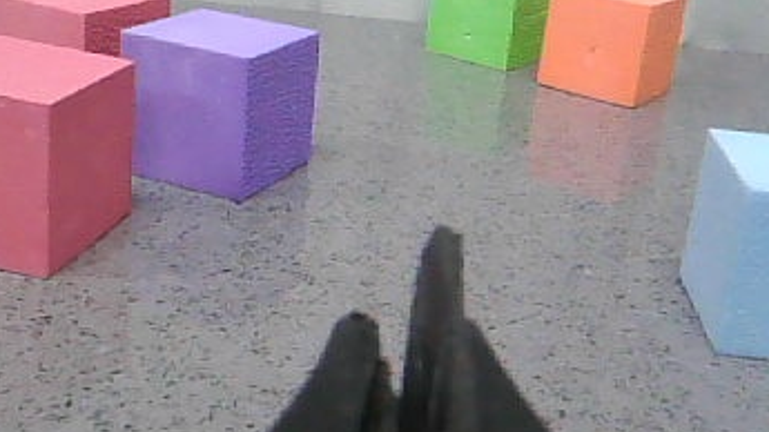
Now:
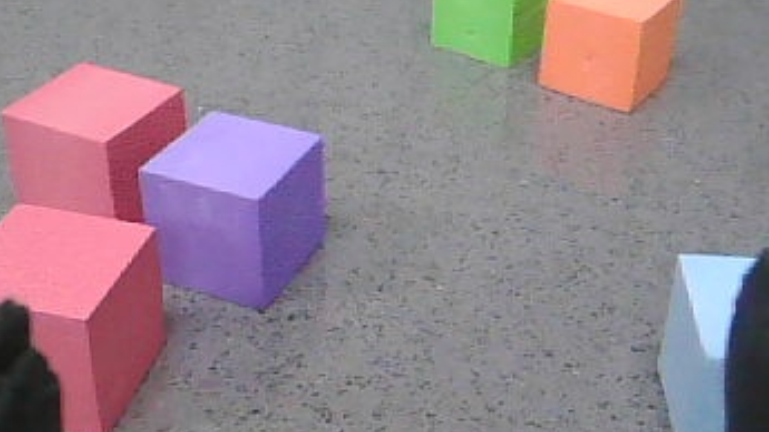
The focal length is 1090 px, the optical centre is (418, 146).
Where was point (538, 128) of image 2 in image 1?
[538, 109]
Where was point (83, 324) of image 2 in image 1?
[47, 111]
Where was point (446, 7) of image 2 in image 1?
[444, 9]
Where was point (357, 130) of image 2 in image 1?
[348, 94]
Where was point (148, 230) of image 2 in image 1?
[126, 62]
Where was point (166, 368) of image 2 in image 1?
[126, 232]
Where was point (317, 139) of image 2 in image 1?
[313, 34]
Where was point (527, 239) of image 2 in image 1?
[530, 179]
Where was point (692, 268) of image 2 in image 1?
[725, 137]
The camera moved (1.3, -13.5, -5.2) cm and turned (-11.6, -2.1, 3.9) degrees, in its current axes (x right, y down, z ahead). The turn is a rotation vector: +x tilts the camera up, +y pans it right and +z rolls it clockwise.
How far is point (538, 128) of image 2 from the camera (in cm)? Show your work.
Same point in image 1: (538, 109)
Lens distortion: small
Corrected for the turn = (538, 109) rotated by (11.6, 2.1, -3.9) degrees = (572, -127)
Shift in y = -127 - 128 = -255 px
Pixels from centre = -127 - 146 = -273 px
Depth = (focal length * move down - pixels from centre * move ahead) / shift = (1090 * (-13.5) - (-273) * (-5.2)) / (-255) = (-14715 - 1419.6) / (-255) = -16134.6 / (-255) = 63.3 cm
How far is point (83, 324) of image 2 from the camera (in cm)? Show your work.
Same point in image 1: (47, 111)
Lens distortion: small
Corrected for the turn = (47, 111) rotated by (11.6, 2.1, -3.9) degrees = (73, -88)
Shift in y = -88 - 324 = -412 px
Pixels from centre = -88 - 146 = -234 px
Depth = (focal length * move down - pixels from centre * move ahead) / shift = (1090 * (-13.5) - (-234) * (-5.2)) / (-412) = (-14715 - 1216.8) / (-412) = -15931.8 / (-412) = 38.7 cm
